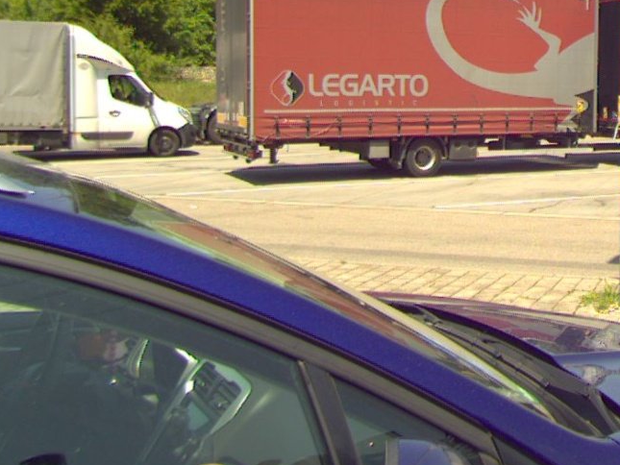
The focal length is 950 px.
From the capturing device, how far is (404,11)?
18469 mm

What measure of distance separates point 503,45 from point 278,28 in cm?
481

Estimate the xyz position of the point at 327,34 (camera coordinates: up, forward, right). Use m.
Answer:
(3.62, 18.07, 0.33)

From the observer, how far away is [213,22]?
64.7 feet

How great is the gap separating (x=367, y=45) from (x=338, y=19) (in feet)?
2.49

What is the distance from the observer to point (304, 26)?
58.8 feet

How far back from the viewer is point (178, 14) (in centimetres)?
4191

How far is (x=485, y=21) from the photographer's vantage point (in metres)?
19.1

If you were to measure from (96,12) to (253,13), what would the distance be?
22.3 meters

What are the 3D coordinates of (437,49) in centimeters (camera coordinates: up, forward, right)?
(354, 1884, 256)

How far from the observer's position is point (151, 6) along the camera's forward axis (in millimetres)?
39348

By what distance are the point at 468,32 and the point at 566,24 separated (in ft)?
7.95

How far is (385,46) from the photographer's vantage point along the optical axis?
1852 cm

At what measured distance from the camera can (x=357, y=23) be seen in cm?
1823

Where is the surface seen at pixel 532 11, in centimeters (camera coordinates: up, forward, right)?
(450, 1943, 468)

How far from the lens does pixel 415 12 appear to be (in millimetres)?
18529
